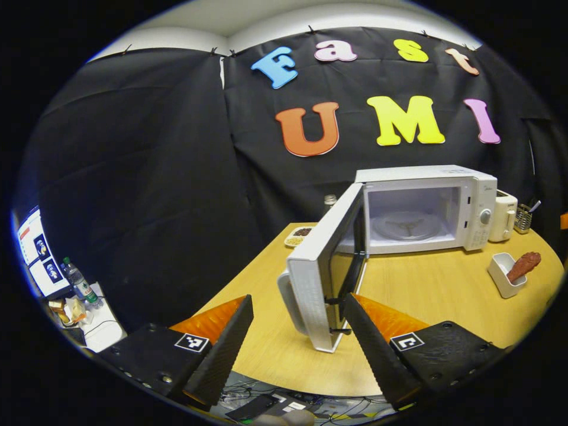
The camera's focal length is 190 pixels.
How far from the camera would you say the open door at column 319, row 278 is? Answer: 0.170 m
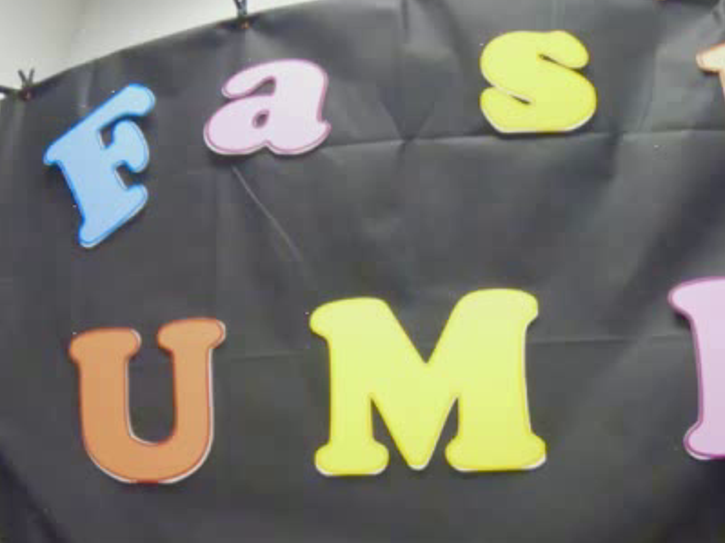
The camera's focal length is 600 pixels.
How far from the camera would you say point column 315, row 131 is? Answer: 1.012 m
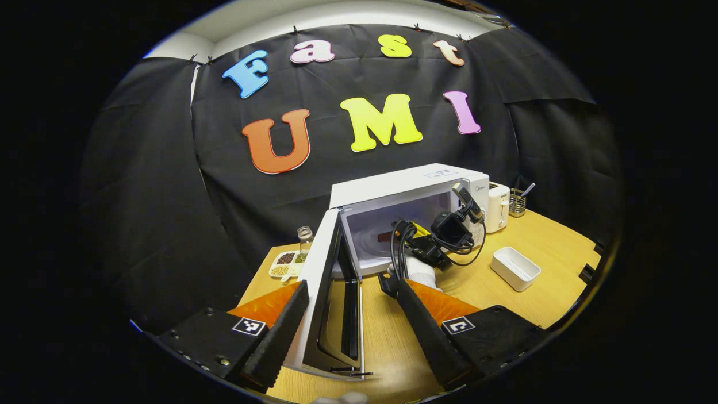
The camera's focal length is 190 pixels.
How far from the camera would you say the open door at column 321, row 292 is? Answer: 0.159 m
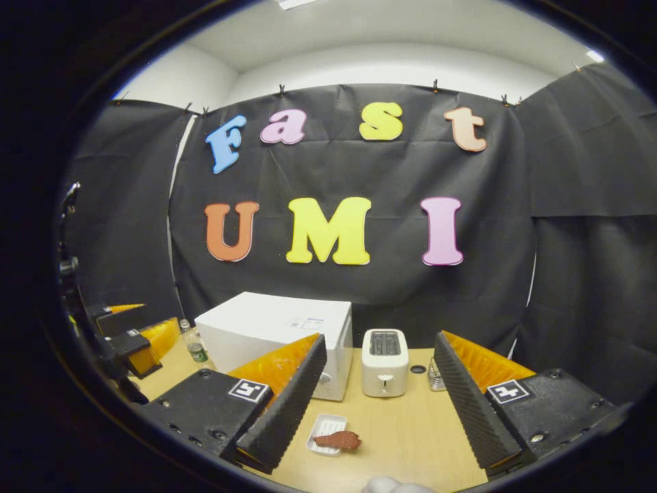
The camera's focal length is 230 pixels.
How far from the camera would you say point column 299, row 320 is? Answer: 0.556 m
